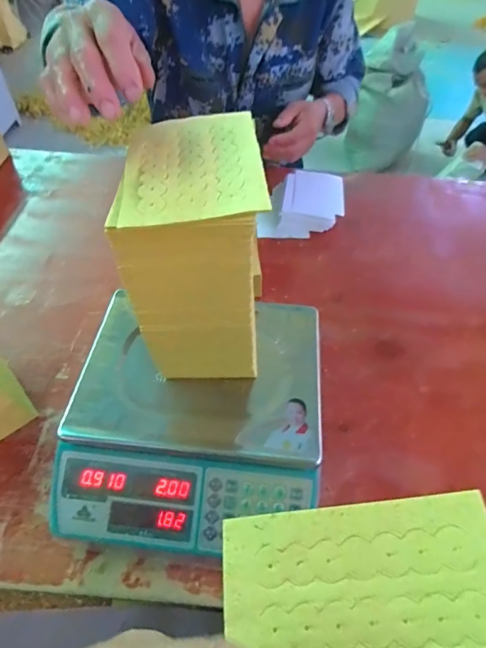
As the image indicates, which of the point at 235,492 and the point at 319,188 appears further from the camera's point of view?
the point at 319,188

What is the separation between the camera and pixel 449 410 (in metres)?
0.569

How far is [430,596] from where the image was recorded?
8.41 inches

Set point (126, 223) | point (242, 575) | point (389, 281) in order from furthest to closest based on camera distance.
point (389, 281) → point (126, 223) → point (242, 575)

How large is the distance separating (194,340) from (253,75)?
24.62 inches

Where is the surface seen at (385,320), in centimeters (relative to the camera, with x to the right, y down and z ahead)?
(24.6, -0.6, 66.6)

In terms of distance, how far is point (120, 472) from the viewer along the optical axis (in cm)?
43.8

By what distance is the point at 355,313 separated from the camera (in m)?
0.682

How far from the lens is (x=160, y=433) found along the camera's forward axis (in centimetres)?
44.3

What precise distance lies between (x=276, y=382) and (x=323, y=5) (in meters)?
0.741

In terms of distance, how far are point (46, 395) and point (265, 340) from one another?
1.093 feet

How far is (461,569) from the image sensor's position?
0.215 metres

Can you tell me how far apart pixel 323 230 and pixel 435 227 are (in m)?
0.268

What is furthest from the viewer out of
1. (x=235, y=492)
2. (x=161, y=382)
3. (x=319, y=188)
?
(x=319, y=188)

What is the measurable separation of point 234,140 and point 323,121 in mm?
514

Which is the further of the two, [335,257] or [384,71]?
[384,71]

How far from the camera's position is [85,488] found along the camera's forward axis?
43.4cm

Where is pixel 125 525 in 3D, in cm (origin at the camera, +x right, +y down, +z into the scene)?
(-13.0, 22.2, 42.7)

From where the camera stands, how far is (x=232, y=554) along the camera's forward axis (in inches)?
9.83

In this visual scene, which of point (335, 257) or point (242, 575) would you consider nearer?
point (242, 575)

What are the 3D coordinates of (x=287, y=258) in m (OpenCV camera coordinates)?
(0.088, -0.130, 0.767)

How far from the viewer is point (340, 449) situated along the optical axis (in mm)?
534

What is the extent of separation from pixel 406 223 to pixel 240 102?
1.453ft
